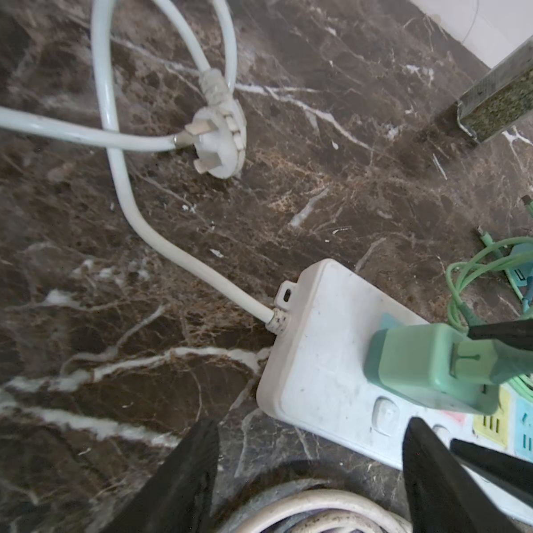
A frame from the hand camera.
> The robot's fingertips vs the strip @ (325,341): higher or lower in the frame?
In the frame, the robot's fingertips appear lower than the strip @ (325,341).
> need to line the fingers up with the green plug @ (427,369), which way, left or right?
Right for the green plug @ (427,369).
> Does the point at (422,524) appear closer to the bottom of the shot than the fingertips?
Yes.
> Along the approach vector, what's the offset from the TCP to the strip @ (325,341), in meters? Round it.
0.05 meters forward.
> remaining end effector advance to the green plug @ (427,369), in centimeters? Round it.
Still 3 centimeters.
